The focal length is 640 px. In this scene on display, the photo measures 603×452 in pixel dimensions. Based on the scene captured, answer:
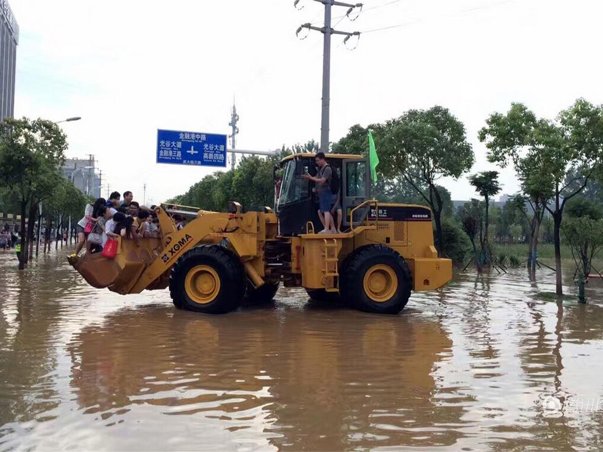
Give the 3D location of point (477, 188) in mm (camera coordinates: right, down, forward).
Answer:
(7815, -1679, 28587)

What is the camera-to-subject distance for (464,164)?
90.1ft

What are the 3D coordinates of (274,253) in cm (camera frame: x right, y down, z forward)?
(-53, 55, 1275)

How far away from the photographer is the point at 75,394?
6137mm

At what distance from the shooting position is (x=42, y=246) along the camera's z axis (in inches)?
2072

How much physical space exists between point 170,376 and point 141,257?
5.67 m

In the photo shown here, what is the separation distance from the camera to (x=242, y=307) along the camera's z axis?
1315 centimetres

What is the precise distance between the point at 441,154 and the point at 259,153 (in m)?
8.94

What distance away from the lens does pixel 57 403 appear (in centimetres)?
585

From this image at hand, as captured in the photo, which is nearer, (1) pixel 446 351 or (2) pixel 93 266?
(1) pixel 446 351

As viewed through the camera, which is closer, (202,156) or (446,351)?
(446,351)

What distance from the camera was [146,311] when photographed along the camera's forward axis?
1212 centimetres

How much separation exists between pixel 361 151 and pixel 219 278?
77.4ft

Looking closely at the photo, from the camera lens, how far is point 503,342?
366 inches

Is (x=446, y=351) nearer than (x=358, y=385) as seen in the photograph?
No

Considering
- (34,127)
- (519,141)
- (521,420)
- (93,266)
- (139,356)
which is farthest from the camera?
(34,127)

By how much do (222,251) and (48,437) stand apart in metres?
7.22

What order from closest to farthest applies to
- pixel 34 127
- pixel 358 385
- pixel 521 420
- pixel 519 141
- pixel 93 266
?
1. pixel 521 420
2. pixel 358 385
3. pixel 93 266
4. pixel 519 141
5. pixel 34 127

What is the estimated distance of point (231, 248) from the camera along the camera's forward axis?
1233 cm

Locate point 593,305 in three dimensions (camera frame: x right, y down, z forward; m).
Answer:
(6.70, 1.83, 14.85)

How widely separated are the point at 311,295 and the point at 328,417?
8892 mm

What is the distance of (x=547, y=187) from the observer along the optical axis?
51.8 ft

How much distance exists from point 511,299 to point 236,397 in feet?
36.3
